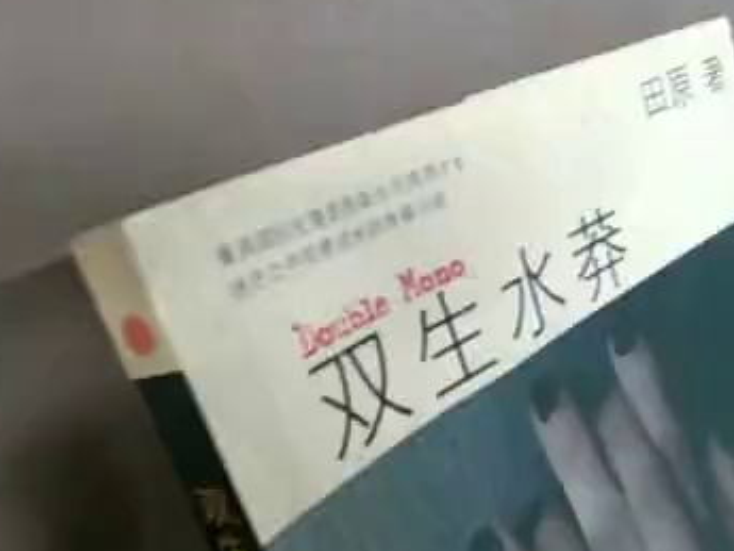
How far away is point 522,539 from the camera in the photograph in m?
0.153

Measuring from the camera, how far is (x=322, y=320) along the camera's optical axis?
0.427 ft

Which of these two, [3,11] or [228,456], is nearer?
[228,456]

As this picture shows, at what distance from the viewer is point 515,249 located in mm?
157

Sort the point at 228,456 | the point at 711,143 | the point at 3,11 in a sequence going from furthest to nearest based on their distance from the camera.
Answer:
1. the point at 711,143
2. the point at 3,11
3. the point at 228,456

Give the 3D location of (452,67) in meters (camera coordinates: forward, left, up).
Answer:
(0.181, -0.019, 0.045)

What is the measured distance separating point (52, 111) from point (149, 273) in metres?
0.047

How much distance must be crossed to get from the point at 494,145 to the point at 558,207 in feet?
0.068

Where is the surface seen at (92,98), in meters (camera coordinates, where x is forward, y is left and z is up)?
(0.147, 0.046, 0.030)

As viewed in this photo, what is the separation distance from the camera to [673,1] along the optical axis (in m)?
0.212

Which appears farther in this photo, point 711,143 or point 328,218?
point 711,143

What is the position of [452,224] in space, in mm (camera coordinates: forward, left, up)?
(148, -15, 9)

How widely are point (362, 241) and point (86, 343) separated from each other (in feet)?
0.171

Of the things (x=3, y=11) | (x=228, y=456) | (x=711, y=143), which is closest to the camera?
(x=228, y=456)

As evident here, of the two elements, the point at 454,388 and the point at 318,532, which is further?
the point at 454,388

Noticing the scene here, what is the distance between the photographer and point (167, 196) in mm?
153

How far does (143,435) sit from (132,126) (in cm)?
5.5

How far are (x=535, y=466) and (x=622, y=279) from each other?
4.7 centimetres

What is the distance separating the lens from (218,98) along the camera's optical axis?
0.517 ft

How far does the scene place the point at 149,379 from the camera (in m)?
0.119

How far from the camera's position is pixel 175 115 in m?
0.154

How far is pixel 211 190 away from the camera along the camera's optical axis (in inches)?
4.73

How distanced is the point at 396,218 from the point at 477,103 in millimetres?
29
